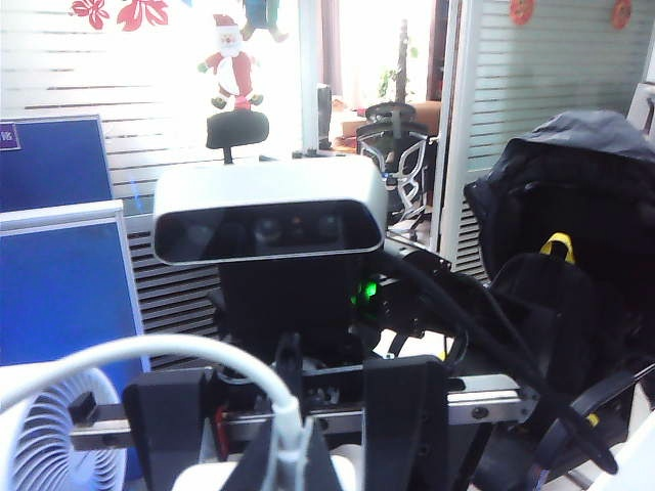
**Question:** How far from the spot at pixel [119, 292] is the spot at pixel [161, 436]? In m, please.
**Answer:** 0.56 m or so.

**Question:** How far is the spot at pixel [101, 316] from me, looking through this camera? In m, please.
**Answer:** Looks like 0.66 m.

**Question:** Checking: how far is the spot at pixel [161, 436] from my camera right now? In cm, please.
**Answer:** Roughly 15 cm.

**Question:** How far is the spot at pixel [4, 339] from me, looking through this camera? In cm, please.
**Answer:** 61 cm from the camera.

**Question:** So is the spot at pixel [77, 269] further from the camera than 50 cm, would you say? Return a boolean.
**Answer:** true

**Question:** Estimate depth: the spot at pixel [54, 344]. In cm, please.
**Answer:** Approximately 64 cm.

